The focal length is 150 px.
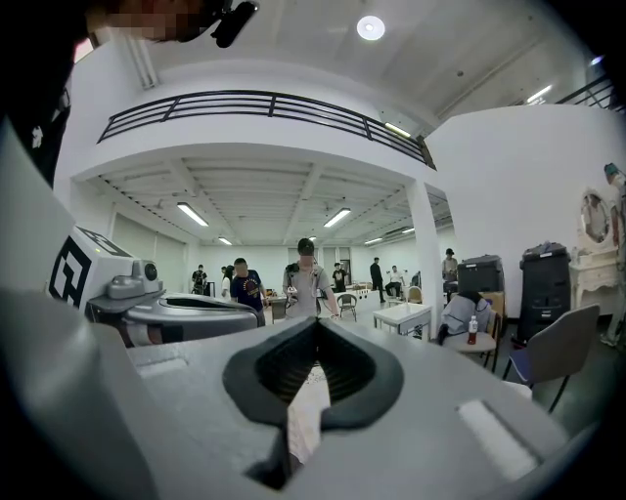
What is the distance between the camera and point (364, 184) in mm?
2461

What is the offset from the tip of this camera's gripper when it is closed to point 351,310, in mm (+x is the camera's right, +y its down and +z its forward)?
(988, 1760, 3664)

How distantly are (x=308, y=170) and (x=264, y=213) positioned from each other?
1815 mm

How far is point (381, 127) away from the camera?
2.183 metres

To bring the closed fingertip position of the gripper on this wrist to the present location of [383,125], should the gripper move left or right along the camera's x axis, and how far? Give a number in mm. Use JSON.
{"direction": "right", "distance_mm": 1278}

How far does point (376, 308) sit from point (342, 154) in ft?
14.996

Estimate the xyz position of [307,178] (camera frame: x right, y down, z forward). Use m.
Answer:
(-0.130, -1.035, 2.175)

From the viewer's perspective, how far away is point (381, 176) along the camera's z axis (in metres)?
1.839

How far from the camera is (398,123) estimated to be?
4.025 metres

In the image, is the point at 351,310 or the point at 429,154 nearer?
the point at 429,154

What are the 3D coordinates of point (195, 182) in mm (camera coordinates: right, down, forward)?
(-1890, -975, 1813)

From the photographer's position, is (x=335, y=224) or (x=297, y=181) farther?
(x=335, y=224)

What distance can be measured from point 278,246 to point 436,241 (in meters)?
5.131

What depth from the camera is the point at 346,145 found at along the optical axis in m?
1.525

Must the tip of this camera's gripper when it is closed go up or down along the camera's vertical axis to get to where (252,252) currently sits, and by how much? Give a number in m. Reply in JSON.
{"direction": "down", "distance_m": 0.266}

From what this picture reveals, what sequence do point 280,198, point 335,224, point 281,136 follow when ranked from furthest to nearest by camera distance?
point 335,224, point 280,198, point 281,136

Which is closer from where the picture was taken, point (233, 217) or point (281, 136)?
point (281, 136)

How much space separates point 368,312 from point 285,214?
366.4 centimetres

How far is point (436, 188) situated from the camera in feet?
6.718

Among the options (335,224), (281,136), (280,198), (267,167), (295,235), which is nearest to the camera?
(281,136)

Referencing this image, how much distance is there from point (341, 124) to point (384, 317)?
9.179 feet

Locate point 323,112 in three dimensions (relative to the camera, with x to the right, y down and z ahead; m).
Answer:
(0.111, -2.004, 1.787)

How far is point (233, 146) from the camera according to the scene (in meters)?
1.183

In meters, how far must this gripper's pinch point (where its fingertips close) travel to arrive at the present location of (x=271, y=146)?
1.610

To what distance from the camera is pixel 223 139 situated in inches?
43.57

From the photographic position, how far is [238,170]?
1.819 meters

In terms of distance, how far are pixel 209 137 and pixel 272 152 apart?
0.669m
